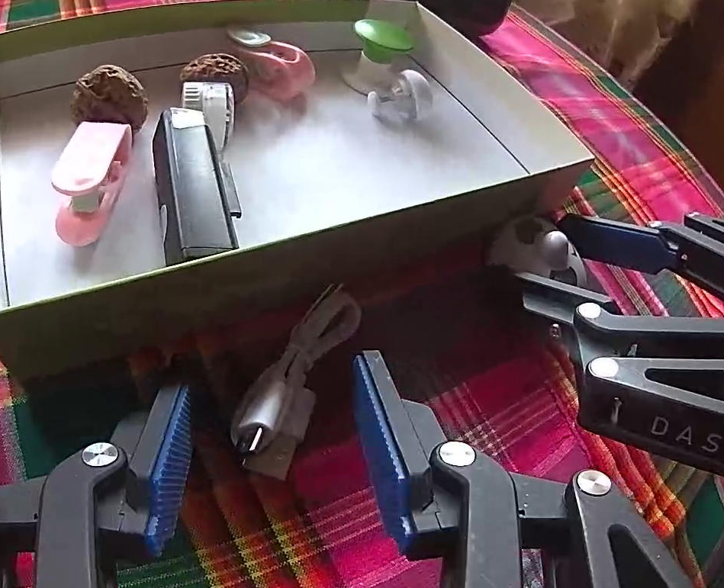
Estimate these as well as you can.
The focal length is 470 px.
The box at (201, 292) is at a depth of 11.2 cm.
In camera coordinates, the spot at pixel (339, 555) has a depth of 11.2 cm.
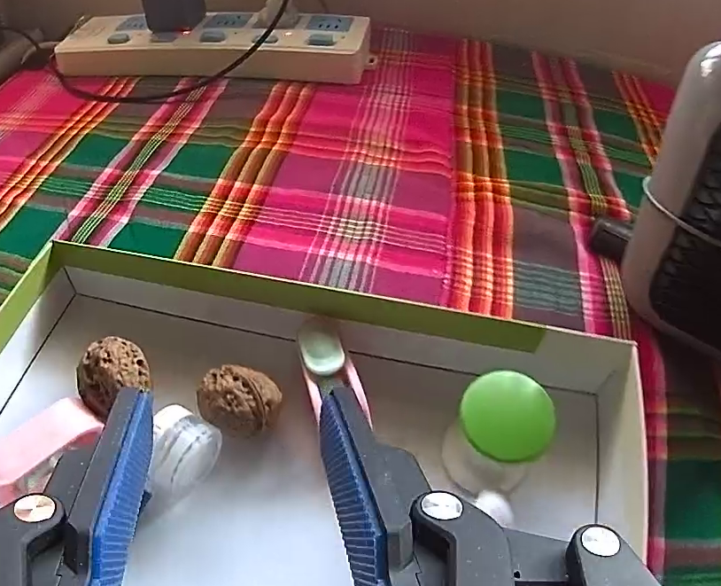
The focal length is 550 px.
The green-capped bottle at (505, 417) is at a depth of 17.1 cm.
In camera coordinates, the plaid cloth at (368, 186) has a depth of 29.1 cm.
